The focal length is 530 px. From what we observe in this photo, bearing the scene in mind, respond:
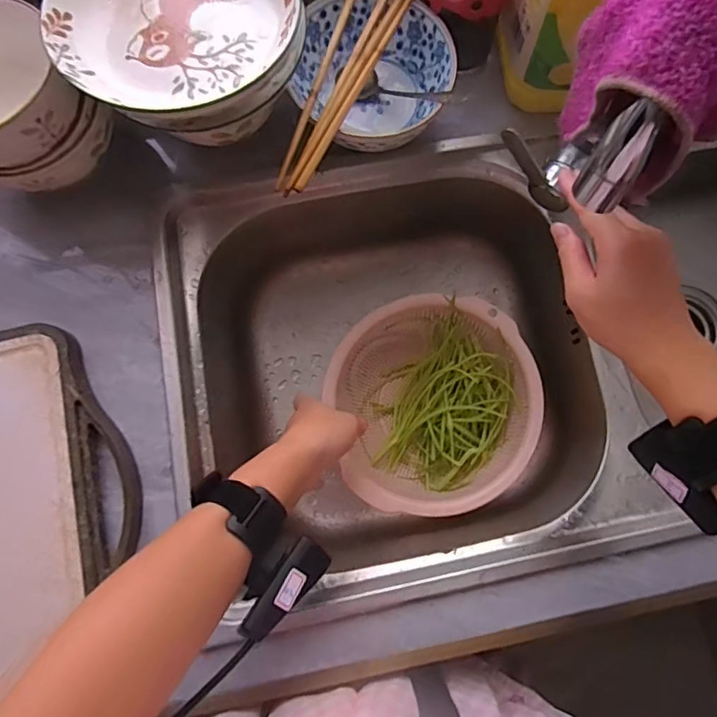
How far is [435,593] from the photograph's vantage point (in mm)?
439

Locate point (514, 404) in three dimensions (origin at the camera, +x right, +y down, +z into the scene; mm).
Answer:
(175, 51, 586)

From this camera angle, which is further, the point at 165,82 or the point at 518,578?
the point at 518,578

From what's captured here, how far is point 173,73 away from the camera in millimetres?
396

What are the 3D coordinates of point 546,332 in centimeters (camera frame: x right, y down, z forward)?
(22.2, -3.1, 61.0)

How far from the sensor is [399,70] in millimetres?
511

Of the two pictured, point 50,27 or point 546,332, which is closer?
point 50,27

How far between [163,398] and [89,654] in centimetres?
23.0

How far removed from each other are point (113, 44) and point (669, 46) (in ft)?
1.245

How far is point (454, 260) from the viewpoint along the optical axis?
0.659 m

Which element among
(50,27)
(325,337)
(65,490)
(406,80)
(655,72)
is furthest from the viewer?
(325,337)

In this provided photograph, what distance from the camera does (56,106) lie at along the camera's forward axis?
0.408 m

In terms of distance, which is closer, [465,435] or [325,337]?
[465,435]

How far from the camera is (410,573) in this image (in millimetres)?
456

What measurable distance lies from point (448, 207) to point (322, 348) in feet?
0.771

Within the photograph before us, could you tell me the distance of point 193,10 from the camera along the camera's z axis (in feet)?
1.355

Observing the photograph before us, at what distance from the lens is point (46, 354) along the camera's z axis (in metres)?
0.472

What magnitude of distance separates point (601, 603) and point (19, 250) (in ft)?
1.985

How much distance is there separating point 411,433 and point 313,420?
0.661 ft

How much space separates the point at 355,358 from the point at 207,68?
13.77 inches

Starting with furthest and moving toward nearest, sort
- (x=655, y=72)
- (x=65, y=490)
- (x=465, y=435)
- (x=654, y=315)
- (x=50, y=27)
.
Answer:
(x=465, y=435)
(x=65, y=490)
(x=50, y=27)
(x=654, y=315)
(x=655, y=72)

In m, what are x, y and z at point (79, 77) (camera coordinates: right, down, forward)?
(-0.193, -0.196, 0.381)

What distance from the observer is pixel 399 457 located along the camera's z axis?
1.995ft
